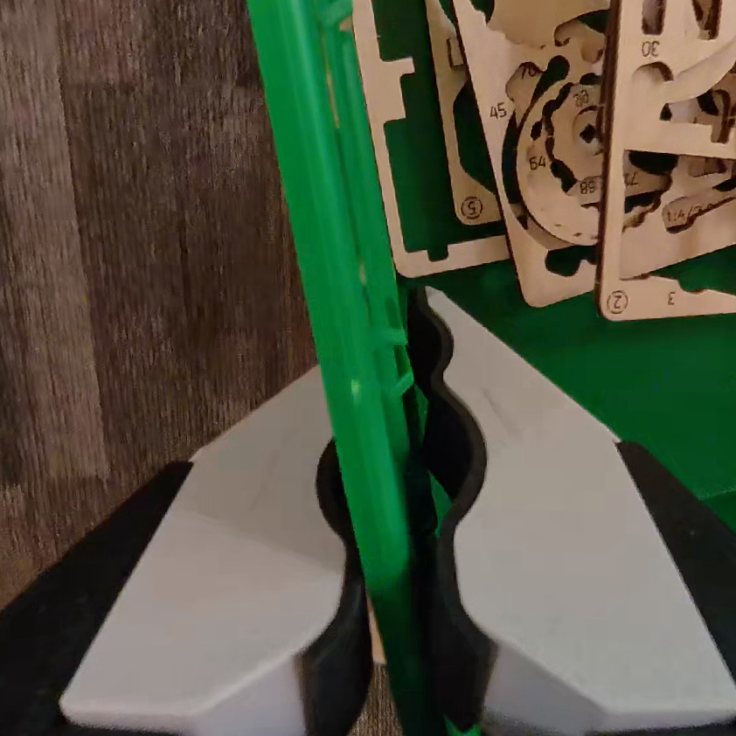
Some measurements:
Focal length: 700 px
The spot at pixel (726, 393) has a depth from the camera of 7.2 inches.
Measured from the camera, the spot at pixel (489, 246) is 6.3 inches away.
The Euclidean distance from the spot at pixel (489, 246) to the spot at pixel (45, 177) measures 34.1 inches.
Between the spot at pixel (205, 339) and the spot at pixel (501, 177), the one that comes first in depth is the spot at pixel (501, 177).
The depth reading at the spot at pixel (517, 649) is 2.7 inches.
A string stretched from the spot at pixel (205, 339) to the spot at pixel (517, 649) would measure 37.3 inches.
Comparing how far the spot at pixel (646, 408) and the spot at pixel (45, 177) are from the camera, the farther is the spot at pixel (45, 177).
